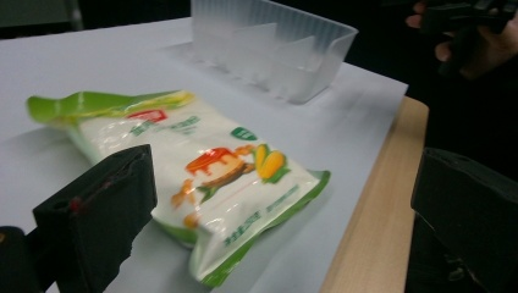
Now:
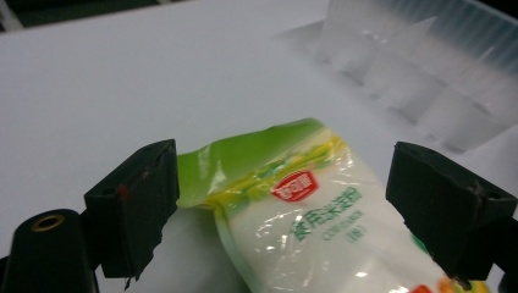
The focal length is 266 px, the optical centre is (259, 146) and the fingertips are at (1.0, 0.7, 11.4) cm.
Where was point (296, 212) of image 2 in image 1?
[137, 121]
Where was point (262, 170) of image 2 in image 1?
[117, 106]
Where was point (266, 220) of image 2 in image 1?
[109, 124]
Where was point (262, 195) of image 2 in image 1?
[112, 117]
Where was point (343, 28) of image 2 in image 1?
[203, 33]
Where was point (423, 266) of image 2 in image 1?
[230, 142]
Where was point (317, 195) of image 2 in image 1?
[163, 121]
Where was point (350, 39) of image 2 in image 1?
[209, 40]
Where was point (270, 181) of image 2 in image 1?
[123, 112]
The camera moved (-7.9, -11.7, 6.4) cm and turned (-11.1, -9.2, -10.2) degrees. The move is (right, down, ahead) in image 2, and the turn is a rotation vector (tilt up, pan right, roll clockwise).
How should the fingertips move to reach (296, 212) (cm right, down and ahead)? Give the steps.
Same point in image 1: (137, 121)
Lens distortion: small
Without the rotation = (137, 121) rotated by (11.1, 9.2, 10.2) degrees = (192, 53)
Parallax in y = 53 - 212 = -159 px
Pixels from centre = 53 - 146 = -93 px
Depth = (focal length × move down - pixels from centre × move ahead) / parallax = (266 × (-11.7) - (-93) × 6.4) / (-159) = (-3112.2 - (-595.2)) / (-159) = -2517 / (-159) = 15.8 cm
Right of the camera = (x - centre x) × depth / focal length = (296 - 259) × 15.8 / 266 = 2.2 cm
Down from the camera = (y - centre y) × depth / focal length = (212 - 146) × 15.8 / 266 = 3.9 cm
Offset = (right, down, depth) - fingertips = (2.2, 3.9, 15.8) - (1.0, 0.7, 11.4) = (1.2, 3.2, 4.4) cm
Is that point where the fingertips would close? no
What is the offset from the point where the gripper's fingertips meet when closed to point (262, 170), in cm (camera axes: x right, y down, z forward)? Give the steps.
Same point in image 1: (117, 106)
Lens distortion: small
Without the rotation = (117, 106) rotated by (11.1, 9.2, 10.2) degrees = (175, 35)
Parallax in y = 35 - 170 = -135 px
Pixels from centre = 35 - 146 = -111 px
Depth = (focal length × move down - pixels from centre × move ahead) / parallax = (266 × (-11.7) - (-111) × 6.4) / (-135) = (-3112.2 - (-710.4)) / (-135) = -2401.8 / (-135) = 17.8 cm
Right of the camera = (x - centre x) × depth / focal length = (262 - 259) × 17.8 / 266 = 0.2 cm
Down from the camera = (y - centre y) × depth / focal length = (170 - 146) × 17.8 / 266 = 1.6 cm
Offset = (right, down, depth) - fingertips = (0.2, 1.6, 17.8) - (1.0, 0.7, 11.4) = (-0.8, 0.9, 6.4) cm
Is that point where the fingertips would close? no
